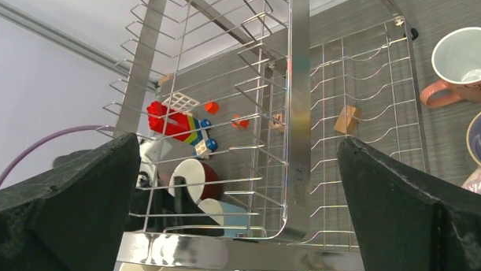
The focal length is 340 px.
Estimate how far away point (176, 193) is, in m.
0.47
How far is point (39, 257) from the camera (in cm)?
7.7
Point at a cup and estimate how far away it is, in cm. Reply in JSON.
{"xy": [470, 51], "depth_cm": 47.7}
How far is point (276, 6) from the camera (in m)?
0.81
